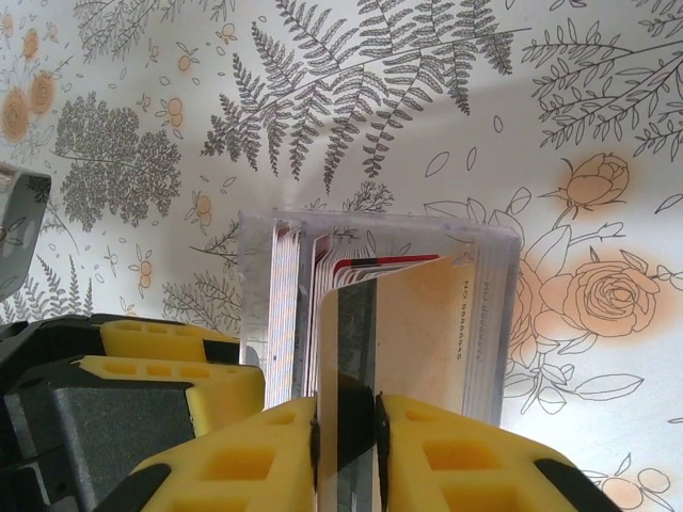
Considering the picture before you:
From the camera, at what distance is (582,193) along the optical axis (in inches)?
5.61

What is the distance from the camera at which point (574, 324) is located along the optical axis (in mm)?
145

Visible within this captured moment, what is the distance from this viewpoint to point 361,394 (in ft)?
0.292

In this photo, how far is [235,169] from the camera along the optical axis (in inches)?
8.46

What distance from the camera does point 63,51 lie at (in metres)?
0.282

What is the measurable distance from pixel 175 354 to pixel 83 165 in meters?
0.177

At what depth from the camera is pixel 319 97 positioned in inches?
7.46

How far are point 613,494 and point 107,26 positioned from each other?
352 millimetres

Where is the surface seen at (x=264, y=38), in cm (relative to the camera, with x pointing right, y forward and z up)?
(-3.9, 20.3, 10.6)

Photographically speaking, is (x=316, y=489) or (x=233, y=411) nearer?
(x=316, y=489)

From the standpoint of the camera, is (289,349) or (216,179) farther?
(216,179)

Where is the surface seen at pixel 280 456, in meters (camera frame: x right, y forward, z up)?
(-0.010, 0.066, -0.032)

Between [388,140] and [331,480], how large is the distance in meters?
0.133

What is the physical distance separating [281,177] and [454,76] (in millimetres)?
90

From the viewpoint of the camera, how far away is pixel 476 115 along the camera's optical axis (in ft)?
0.518

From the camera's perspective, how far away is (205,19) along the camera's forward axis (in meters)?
0.220

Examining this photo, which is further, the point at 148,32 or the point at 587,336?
the point at 148,32
